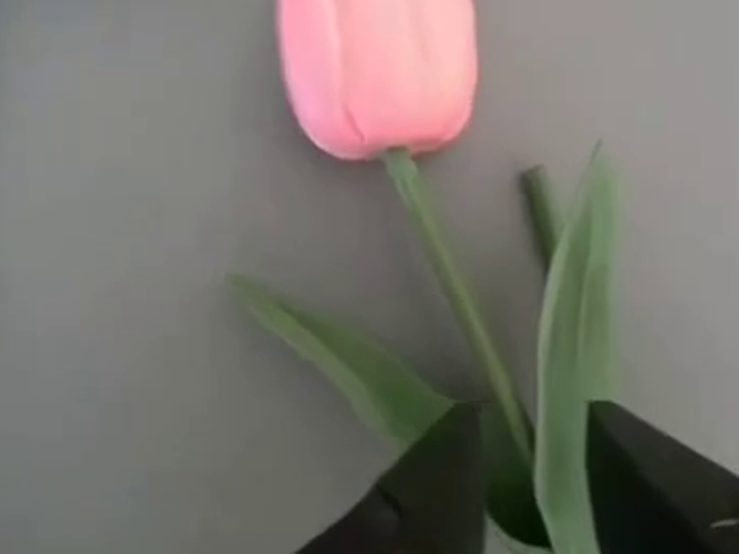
The z-distance from the camera to pixel [210, 22] is 5.4 inches.
Along the optical axis, pixel [28, 473] lies beyond the pink tulip at [376, 43] by 1.1 inches.
In the real scene, pixel [210, 22] and the pink tulip at [376, 43] are separated by 1.6 inches, point to point.
Seen from the camera, pixel [551, 427] lies at a depth of 4.5 inches.
